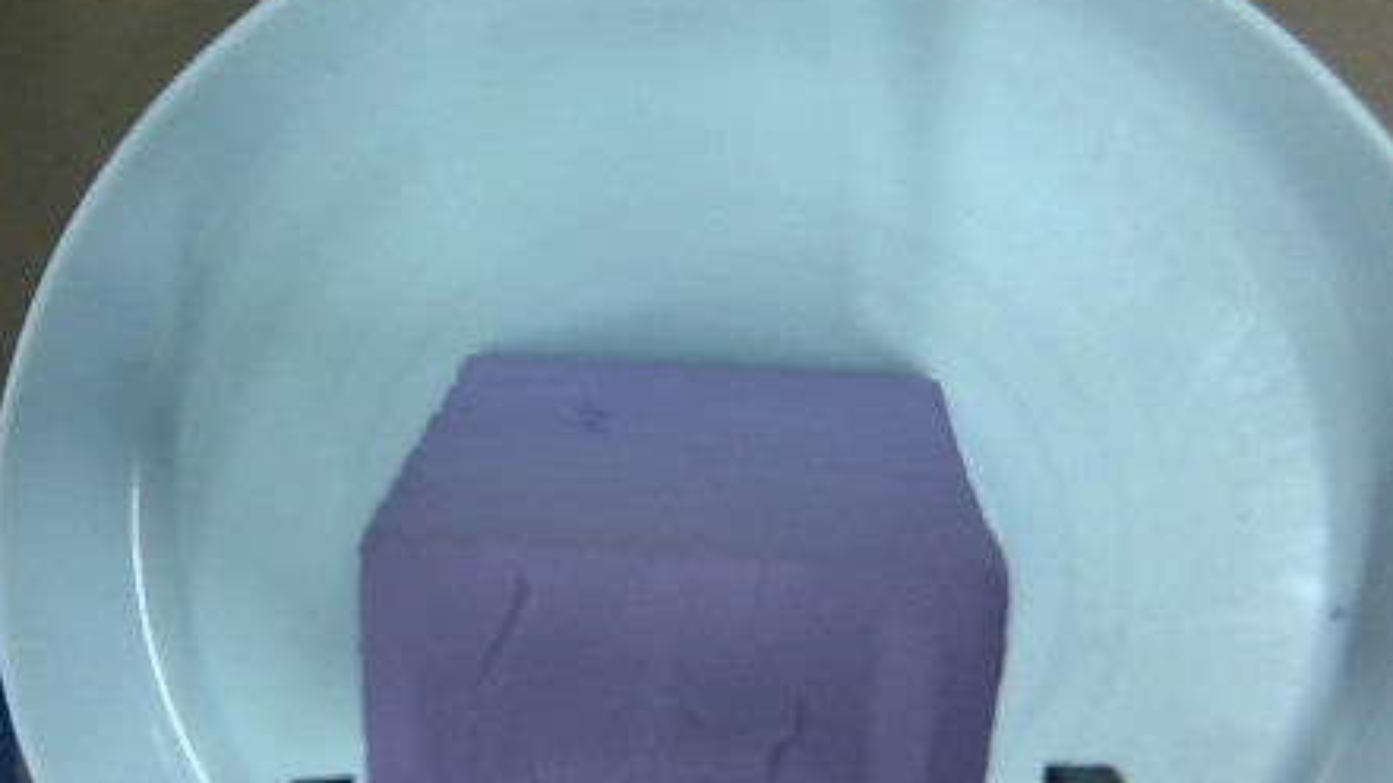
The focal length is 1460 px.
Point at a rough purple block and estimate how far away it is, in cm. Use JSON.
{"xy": [674, 721], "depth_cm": 13.5}
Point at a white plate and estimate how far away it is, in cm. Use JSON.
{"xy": [737, 118], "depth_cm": 18.0}
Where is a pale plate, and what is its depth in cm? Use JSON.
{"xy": [832, 86], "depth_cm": 17.7}
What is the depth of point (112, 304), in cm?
18.6
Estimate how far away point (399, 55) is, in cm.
17.8
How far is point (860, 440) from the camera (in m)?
0.16
